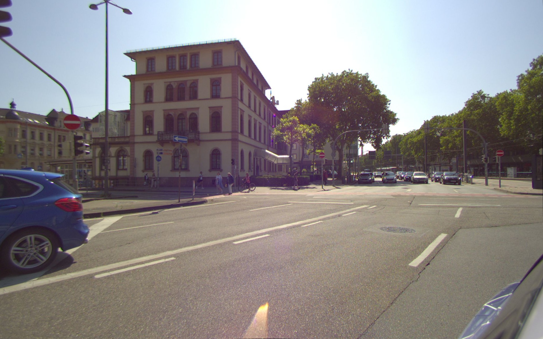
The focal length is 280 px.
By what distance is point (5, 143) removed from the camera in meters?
67.1

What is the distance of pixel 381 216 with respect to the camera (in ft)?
29.4

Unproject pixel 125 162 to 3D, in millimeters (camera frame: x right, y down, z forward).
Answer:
(-18139, -409, 35850)

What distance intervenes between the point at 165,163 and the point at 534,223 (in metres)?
31.8

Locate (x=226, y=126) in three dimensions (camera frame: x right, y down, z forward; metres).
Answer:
(-4.62, -4.29, 31.57)

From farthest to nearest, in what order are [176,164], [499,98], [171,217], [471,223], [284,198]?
[499,98], [176,164], [284,198], [171,217], [471,223]

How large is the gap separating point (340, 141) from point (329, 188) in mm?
34025

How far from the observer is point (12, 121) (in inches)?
2649

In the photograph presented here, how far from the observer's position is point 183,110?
32.8 meters

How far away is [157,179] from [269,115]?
74.0 ft

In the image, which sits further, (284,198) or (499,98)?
(499,98)

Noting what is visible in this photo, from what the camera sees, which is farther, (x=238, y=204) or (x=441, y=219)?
(x=238, y=204)

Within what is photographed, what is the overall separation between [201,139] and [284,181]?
10.6 metres

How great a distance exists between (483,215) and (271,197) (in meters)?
10.9

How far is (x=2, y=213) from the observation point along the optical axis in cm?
400

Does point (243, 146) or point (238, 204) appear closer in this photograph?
point (238, 204)

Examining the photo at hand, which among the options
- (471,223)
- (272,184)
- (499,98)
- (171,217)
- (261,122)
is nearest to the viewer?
(471,223)

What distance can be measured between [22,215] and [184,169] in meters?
28.8

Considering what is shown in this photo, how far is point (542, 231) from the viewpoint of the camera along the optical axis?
669 centimetres

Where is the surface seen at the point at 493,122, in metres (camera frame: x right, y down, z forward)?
(50.41, -9.35, 62.76)

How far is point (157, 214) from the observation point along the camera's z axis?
1065 centimetres

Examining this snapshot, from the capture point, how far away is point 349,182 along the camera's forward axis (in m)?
36.4

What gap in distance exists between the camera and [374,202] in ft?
44.2
